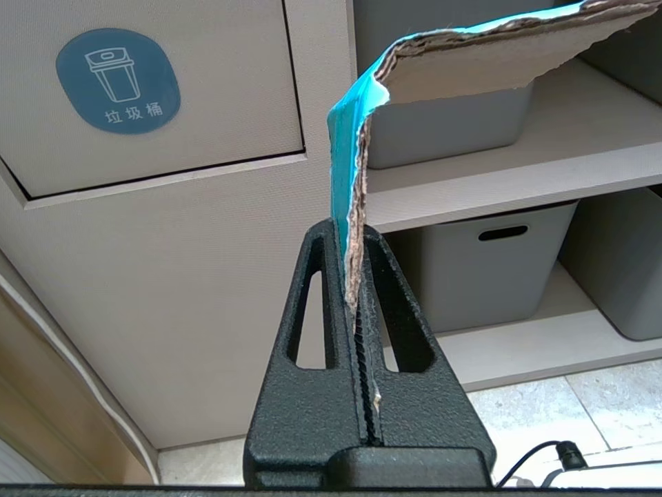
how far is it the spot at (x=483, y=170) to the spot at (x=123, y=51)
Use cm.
44.6 cm
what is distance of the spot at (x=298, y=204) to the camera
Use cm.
48.9 cm
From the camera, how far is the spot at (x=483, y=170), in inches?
23.8 in
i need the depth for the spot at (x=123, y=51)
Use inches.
14.4 in
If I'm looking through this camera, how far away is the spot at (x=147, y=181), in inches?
17.6 in
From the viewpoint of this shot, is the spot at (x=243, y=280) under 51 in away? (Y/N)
Y
